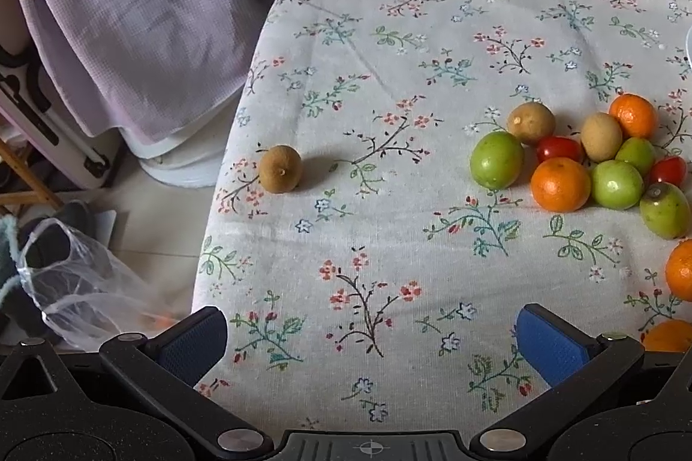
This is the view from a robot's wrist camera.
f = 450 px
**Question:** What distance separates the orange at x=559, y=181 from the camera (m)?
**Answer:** From where the picture was taken, the orange at x=559, y=181 is about 0.224 metres away.

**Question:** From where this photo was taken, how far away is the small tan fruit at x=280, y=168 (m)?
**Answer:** In this image, the depth of the small tan fruit at x=280, y=168 is roughly 0.258 metres.

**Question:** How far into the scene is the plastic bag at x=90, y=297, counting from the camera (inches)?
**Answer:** Looking through the camera, the plastic bag at x=90, y=297 is about 16.8 inches away.

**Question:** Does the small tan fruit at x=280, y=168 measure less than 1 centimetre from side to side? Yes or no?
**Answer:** No.

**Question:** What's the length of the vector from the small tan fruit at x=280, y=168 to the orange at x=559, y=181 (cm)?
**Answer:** Measured point to point, the small tan fruit at x=280, y=168 and the orange at x=559, y=181 are 15.7 centimetres apart.

